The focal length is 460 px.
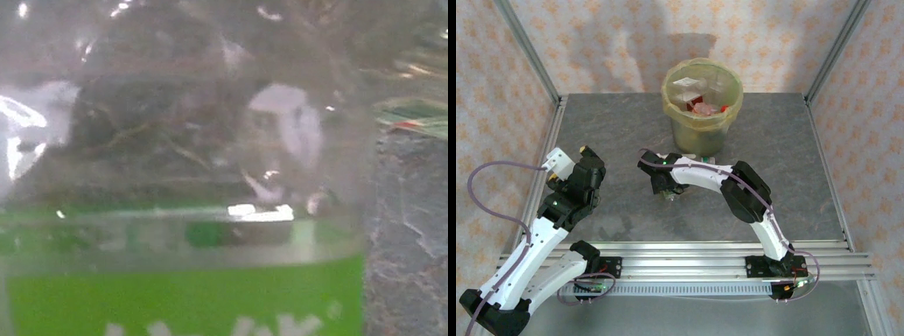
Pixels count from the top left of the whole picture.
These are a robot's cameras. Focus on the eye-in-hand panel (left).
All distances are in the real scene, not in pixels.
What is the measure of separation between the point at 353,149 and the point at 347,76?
17 mm

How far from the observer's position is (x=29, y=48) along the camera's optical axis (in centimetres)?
9.4

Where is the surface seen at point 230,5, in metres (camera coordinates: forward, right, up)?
(0.101, 0.001, 0.035)

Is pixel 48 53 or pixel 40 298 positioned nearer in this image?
pixel 40 298

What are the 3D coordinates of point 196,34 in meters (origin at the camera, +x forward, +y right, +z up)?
(0.098, -0.006, 0.028)

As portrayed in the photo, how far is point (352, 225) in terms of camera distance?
11.0 centimetres

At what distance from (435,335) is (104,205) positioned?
102 mm

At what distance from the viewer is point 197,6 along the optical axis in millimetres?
100

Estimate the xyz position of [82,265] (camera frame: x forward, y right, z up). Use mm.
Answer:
(45, -15, -10)

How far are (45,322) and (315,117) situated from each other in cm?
7.8

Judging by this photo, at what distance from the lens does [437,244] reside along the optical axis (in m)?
0.12

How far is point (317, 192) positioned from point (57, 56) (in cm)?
6.5

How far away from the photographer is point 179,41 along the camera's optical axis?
0.316 ft

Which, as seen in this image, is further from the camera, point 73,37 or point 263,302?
point 73,37

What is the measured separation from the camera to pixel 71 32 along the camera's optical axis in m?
0.10

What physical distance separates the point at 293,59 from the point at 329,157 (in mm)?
24

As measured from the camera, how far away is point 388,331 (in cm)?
11.4

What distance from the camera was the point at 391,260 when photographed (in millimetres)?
113

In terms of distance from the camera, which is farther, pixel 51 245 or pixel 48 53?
pixel 48 53

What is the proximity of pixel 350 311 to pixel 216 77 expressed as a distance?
0.06m

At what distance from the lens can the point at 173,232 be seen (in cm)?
4.7
